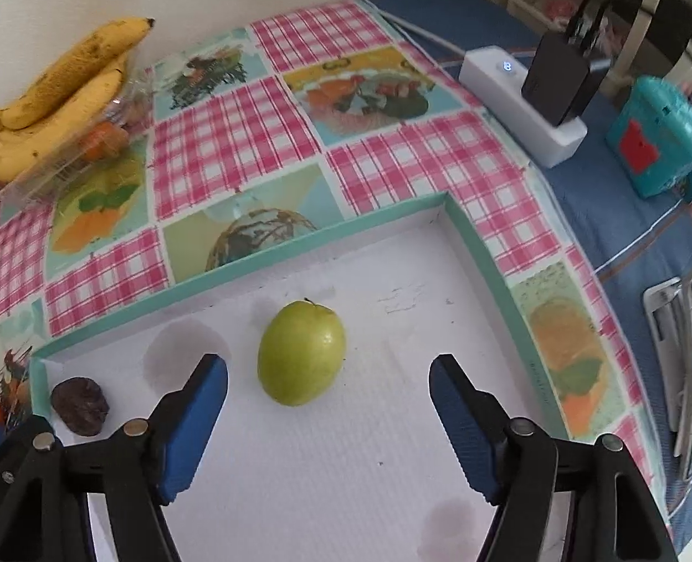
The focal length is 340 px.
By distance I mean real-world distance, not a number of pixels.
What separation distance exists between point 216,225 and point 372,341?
0.395 ft

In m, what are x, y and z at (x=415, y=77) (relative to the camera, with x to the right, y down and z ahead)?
(0.063, -0.174, 0.251)

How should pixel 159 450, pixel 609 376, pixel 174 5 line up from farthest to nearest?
pixel 174 5 > pixel 609 376 > pixel 159 450

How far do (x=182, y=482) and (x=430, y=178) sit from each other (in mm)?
207

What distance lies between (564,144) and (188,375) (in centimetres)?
29.7

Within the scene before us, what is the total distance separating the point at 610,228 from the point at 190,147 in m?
0.329

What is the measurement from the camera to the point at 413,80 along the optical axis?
249mm

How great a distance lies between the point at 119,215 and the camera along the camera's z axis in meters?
0.213

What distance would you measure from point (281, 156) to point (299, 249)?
80mm

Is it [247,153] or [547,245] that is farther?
[247,153]

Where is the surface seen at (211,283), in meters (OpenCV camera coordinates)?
(-0.072, 0.001, 0.173)

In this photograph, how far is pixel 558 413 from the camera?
0.448 feet

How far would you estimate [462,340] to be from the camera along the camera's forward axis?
17.9 centimetres

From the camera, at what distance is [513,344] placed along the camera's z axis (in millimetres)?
164

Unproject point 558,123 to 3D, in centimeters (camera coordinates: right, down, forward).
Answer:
(15.7, -11.2, 19.3)

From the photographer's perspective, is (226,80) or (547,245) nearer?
(547,245)

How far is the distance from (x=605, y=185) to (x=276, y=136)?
26.5cm

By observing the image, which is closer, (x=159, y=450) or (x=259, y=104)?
(x=159, y=450)

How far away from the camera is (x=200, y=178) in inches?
8.53

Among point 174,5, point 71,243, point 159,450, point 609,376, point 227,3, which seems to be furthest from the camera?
point 227,3

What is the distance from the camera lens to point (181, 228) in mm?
205

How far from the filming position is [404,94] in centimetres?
23.7

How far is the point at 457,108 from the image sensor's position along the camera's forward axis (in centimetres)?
22.7
